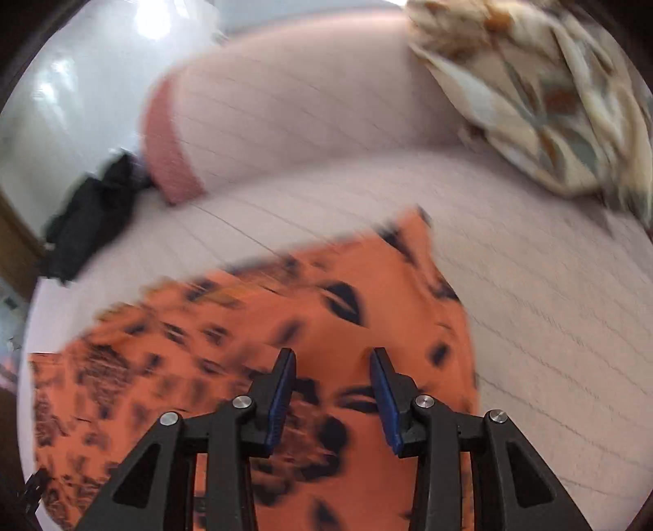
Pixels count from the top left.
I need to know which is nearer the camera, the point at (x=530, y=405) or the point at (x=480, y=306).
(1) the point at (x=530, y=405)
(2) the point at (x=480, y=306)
1
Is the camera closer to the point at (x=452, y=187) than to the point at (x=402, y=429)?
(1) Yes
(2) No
2
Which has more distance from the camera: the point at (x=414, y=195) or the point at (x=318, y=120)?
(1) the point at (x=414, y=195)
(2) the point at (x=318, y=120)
2
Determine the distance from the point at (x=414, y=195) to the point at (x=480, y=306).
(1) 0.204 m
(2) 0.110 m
2
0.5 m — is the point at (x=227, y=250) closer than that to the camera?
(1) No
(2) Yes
2
